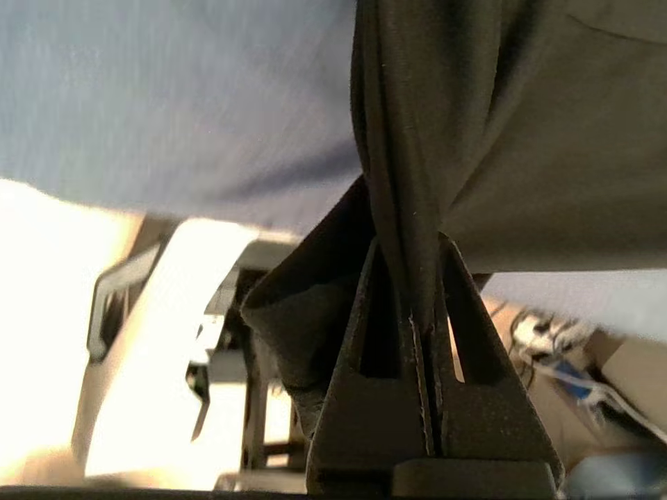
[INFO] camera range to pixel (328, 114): 0.205 meters
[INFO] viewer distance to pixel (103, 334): 0.716 meters
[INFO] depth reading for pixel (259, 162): 0.216 meters
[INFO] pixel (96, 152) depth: 0.200 meters
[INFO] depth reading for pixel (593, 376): 1.273 meters
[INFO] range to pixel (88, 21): 0.168 meters
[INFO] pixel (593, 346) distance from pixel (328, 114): 1.413 meters
